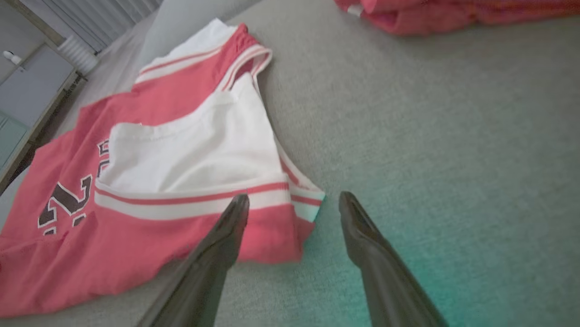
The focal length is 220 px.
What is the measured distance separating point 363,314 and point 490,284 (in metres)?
0.055

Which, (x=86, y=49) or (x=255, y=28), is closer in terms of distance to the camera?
(x=255, y=28)

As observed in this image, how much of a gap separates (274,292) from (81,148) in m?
0.268

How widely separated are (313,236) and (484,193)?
0.085 metres

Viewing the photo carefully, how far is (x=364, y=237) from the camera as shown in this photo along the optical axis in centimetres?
7.9

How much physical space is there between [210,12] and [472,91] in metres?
0.583

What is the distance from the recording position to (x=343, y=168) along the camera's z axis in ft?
0.431

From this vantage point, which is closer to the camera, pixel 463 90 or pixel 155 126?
pixel 463 90

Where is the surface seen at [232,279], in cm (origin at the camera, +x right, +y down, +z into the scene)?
(-3.4, 5.7, 13.0)

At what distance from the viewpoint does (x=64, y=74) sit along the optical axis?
7.307 ft

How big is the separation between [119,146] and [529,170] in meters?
0.261

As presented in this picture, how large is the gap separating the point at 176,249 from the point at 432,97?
0.585 ft

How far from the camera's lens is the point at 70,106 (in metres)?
2.205

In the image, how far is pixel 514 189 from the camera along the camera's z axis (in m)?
0.098

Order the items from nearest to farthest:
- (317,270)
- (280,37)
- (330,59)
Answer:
(317,270) → (330,59) → (280,37)

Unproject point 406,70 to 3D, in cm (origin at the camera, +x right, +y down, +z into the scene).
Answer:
(7.6, -7.3, 14.4)

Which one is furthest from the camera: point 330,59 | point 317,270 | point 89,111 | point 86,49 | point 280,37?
point 86,49

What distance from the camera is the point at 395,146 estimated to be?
12.6 cm

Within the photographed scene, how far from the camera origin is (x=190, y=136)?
173 millimetres

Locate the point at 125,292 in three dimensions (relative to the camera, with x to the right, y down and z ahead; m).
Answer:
(-0.117, 0.079, 0.154)

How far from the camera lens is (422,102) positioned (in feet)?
0.427

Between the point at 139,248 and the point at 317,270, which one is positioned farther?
the point at 139,248

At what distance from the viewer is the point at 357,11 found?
7.12 inches
